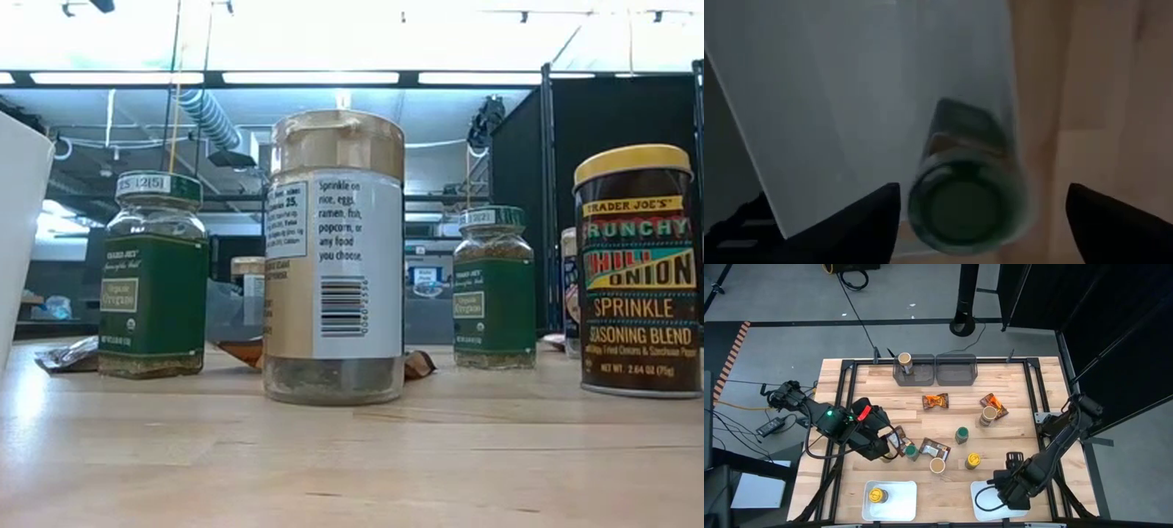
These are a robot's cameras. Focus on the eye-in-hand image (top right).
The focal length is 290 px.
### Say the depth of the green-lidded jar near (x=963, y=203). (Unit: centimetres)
11 cm or so.

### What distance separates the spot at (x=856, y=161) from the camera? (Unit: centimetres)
The camera is 23 cm from the spot at (x=856, y=161).

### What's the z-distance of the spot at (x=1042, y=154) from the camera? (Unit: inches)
Somewhere near 9 in.

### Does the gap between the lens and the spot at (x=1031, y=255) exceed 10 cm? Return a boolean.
True

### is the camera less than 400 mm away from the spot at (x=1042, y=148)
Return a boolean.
True

